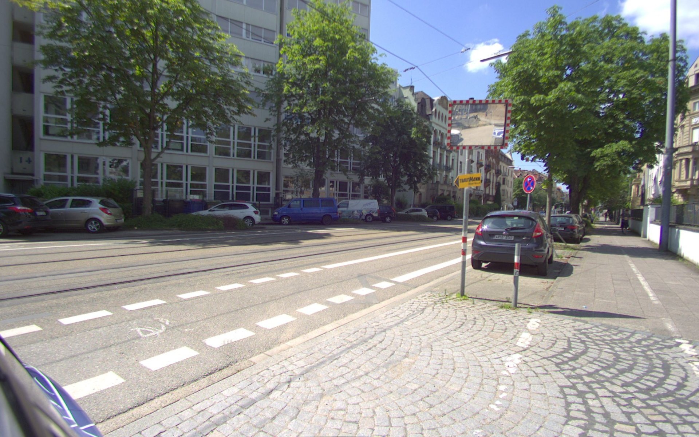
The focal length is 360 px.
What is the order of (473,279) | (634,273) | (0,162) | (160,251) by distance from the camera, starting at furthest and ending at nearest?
1. (0,162)
2. (160,251)
3. (634,273)
4. (473,279)

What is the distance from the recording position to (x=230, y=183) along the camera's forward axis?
31.3m

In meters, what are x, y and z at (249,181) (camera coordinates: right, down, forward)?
(-8.38, -3.07, 32.11)

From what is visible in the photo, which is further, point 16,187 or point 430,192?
point 430,192

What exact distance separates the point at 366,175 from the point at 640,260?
95.5 ft

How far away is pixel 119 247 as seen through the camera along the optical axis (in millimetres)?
11311

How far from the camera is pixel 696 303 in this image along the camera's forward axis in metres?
5.86

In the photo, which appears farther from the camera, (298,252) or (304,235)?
(304,235)

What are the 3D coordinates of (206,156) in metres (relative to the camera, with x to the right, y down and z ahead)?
(-12.15, -5.17, 31.99)

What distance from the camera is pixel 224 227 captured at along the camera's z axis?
1836 cm

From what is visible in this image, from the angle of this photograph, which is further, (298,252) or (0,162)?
(0,162)

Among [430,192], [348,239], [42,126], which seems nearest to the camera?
[348,239]

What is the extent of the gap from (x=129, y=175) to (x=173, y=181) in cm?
410

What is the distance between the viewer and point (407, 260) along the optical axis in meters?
10.5

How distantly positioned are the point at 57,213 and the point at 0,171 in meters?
12.6

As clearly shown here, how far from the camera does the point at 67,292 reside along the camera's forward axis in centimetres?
552

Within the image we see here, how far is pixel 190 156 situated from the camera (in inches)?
1175

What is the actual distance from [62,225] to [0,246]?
353 centimetres

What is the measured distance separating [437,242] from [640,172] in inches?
639

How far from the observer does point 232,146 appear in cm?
3131

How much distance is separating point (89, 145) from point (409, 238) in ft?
74.1

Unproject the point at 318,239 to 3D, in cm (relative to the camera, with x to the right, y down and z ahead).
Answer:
(-118, 96, 1636)

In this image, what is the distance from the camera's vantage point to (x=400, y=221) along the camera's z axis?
127ft
